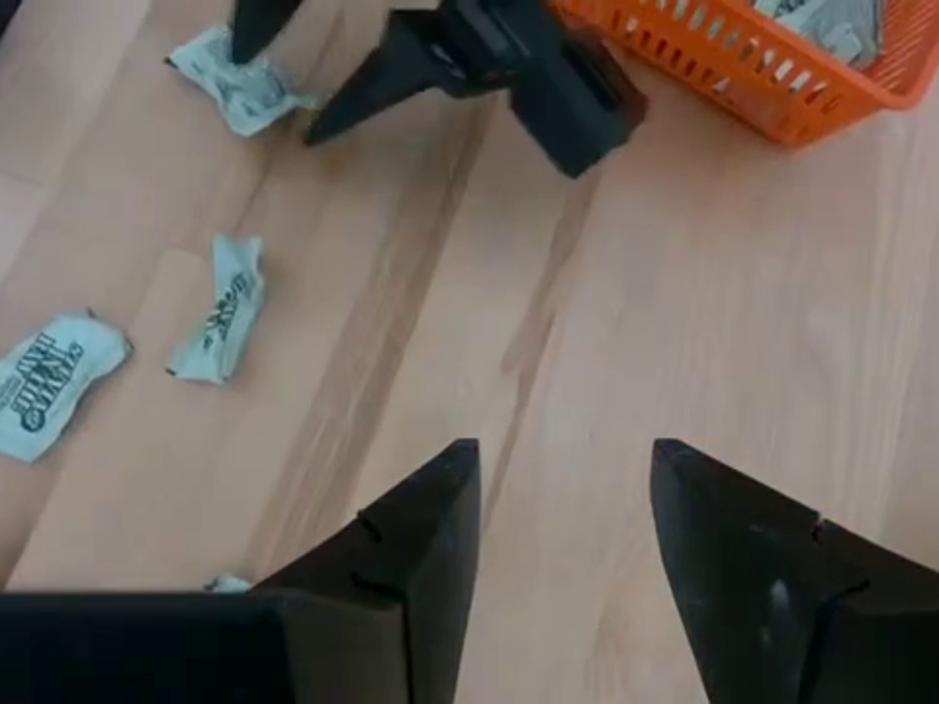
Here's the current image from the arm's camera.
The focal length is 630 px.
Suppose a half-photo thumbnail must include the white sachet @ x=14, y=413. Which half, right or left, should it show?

left

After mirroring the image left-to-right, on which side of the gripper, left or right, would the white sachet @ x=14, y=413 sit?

right

